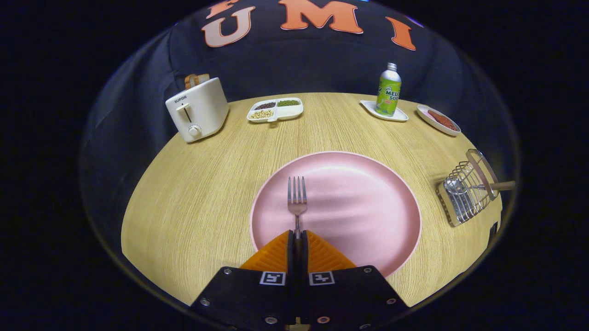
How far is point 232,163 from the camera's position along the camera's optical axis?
256mm

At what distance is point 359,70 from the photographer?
0.460m

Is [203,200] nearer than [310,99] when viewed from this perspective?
Yes

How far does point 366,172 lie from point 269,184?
0.137 metres

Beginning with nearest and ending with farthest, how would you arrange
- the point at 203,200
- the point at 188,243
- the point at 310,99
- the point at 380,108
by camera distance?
the point at 188,243 → the point at 203,200 → the point at 380,108 → the point at 310,99

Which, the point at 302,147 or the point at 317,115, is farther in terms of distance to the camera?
the point at 317,115

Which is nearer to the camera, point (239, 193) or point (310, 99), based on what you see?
point (239, 193)

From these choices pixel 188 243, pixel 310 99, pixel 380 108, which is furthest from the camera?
pixel 310 99

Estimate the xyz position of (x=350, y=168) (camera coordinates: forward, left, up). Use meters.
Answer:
(0.213, -0.077, 0.005)

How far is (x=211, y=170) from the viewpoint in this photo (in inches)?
9.79

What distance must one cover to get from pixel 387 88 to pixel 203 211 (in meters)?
0.496

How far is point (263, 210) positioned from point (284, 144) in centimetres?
16.2

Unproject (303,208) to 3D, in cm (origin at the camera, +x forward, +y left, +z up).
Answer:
(17.6, -0.6, -5.1)

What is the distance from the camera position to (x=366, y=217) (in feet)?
0.534

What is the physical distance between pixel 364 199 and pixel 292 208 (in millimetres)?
93

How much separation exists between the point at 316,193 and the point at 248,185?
10.3cm

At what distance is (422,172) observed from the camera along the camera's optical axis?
205 millimetres

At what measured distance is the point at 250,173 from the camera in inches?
9.32

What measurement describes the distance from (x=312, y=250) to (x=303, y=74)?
0.681 metres

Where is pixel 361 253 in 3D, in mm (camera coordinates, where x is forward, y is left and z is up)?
(130, -69, -102)

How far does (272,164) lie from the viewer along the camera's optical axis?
247mm

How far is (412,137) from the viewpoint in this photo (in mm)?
281

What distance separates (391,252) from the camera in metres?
0.121
